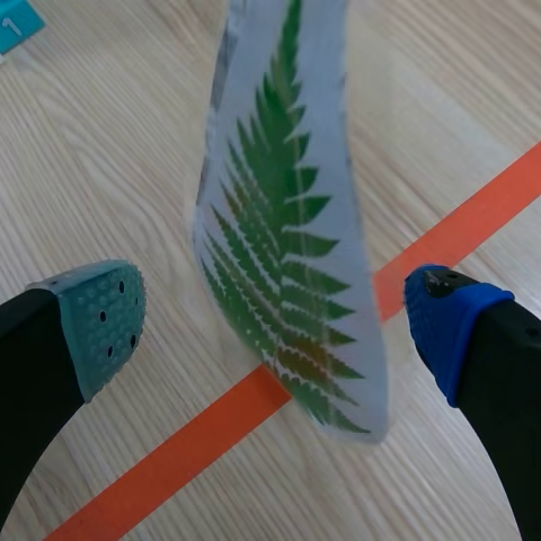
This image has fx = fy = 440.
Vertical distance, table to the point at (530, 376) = 11.1 centimetres
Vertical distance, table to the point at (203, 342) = 0.0 centimetres
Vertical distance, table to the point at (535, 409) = 11.0 centimetres
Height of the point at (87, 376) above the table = 10.0 centimetres
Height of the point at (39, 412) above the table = 11.3 centimetres
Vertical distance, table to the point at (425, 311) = 8.4 centimetres
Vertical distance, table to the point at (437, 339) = 8.6 centimetres
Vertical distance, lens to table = 19.8 centimetres
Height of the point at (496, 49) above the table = 0.0 centimetres
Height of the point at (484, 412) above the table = 9.2 centimetres
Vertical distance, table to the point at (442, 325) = 9.0 centimetres
